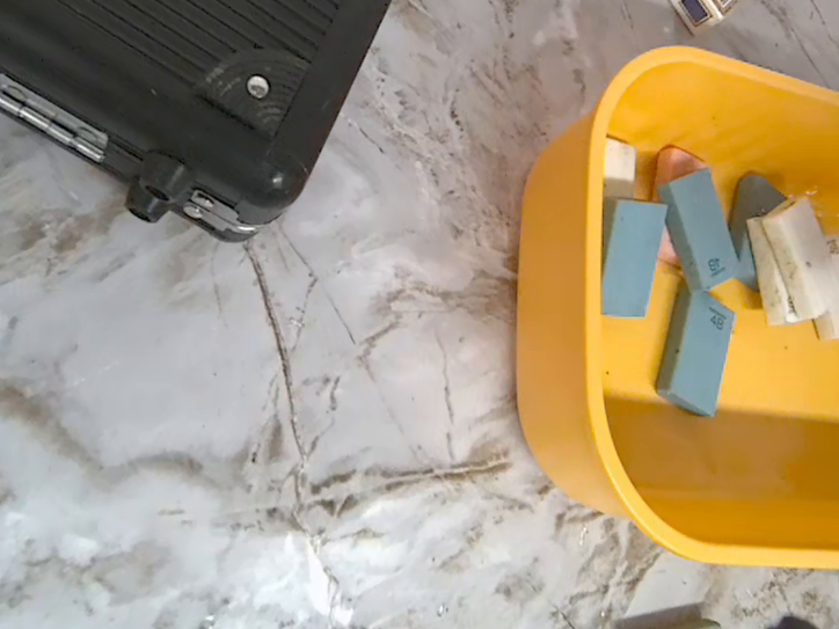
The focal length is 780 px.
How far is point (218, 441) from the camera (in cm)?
25.4
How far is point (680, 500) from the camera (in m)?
0.310
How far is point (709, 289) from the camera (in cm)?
34.0
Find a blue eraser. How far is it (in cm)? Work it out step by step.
Pixel: (701, 330)
Edges: (684, 409), (708, 294)
Span in pixels = sqrt((708 - 684)**2 + (409 - 294)**2) = 117 px
Physical span ~ 4.6 cm
Depth = focal length * physical span / span in pixels = 780 * 4.6 / 117 = 30.7 cm
